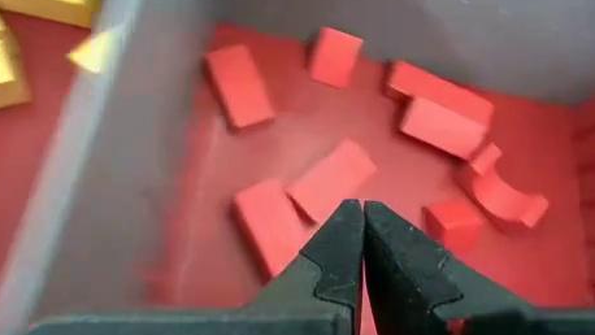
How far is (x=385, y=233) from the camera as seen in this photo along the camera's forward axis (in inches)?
3.29

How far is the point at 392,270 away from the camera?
74mm

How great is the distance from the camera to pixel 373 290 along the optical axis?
90 millimetres

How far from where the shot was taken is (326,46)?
279mm

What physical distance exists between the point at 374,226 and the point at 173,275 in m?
0.178

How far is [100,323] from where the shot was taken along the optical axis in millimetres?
37

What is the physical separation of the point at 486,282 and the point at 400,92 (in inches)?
9.28

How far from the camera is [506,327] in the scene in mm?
38

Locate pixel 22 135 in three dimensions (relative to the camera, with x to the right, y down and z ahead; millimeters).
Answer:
(-159, -19, 251)

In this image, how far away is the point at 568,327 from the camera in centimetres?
3.4

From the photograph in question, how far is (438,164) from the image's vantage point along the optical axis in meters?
0.290

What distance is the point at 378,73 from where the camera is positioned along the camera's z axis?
0.982 ft

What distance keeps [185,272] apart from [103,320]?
0.702 feet

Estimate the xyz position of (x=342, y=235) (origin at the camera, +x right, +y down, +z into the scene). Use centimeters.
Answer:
(0.9, 1.3, 8.3)

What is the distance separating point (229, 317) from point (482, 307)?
3.8 cm

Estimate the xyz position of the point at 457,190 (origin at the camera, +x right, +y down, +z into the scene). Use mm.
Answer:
(112, 16, 288)
